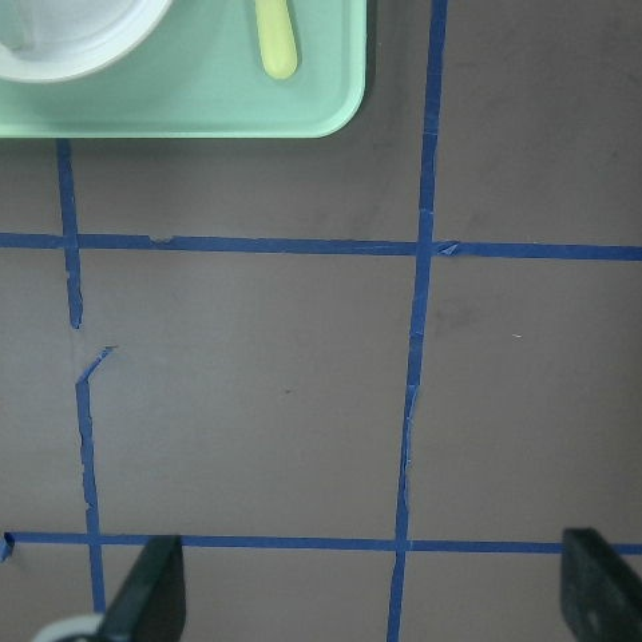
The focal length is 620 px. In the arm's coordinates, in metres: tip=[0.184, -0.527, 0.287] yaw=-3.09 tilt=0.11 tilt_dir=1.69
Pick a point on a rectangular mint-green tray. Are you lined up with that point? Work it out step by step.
Rectangular mint-green tray: pixel (193, 83)
Going straight down, the gripper lands at: (338, 320)
Gap right in the picture ≈ -0.090 m
Gap up in the picture ≈ 0.159 m
Picture right, in the arm's axes = (cos(yaw), sin(yaw)) = (cos(-3.09), sin(-3.09)) = (-0.999, -0.052)
Picture up, in the arm's axes = (-sin(yaw), cos(yaw)) = (0.052, -0.999)
Move = gap right × picture right + gap up × picture up = -0.090 × (-0.999, -0.052) + 0.159 × (0.052, -0.999) = (0.098, -0.154) m
Goal = tip + move = (0.184, -0.527) + (0.098, -0.154) = (0.282, -0.681) m
Distance to move = √(0.098² + (-0.154)²) = 0.183 m
Lined up (within 0.02 m)? 0.183 ≥ 0.02, so no
